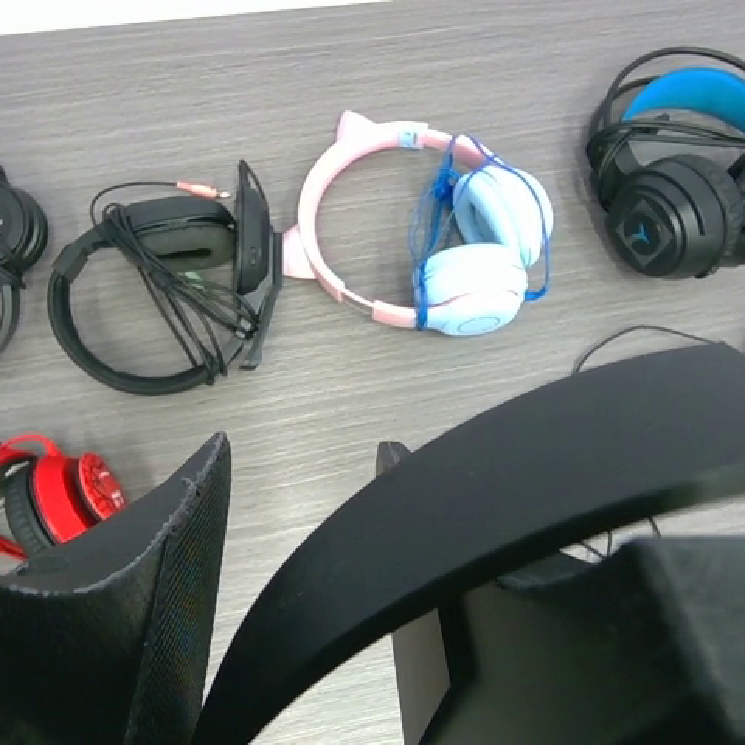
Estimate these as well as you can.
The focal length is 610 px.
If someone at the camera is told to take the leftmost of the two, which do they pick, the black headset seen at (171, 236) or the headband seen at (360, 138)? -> The black headset.
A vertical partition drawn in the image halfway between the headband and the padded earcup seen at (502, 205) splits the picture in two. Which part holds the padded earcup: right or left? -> Right.
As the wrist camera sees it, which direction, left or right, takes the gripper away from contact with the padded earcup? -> Left.
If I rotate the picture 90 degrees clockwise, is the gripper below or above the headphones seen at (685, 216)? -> Above.
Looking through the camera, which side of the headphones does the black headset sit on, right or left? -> Left.
